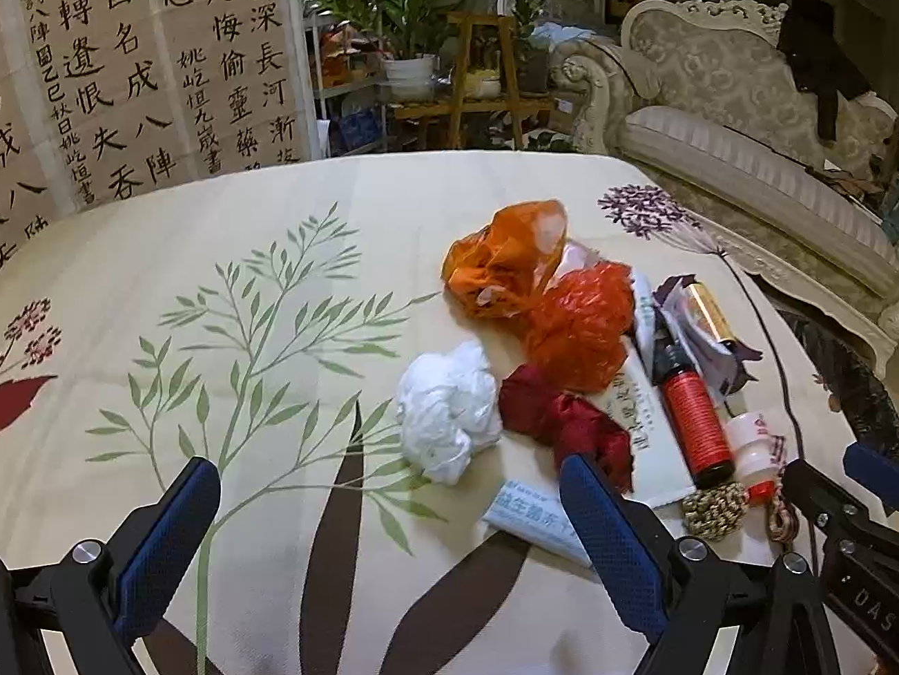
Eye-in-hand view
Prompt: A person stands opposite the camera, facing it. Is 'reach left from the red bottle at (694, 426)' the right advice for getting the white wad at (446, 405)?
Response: no

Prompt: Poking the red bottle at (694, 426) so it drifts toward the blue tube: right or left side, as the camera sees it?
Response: right

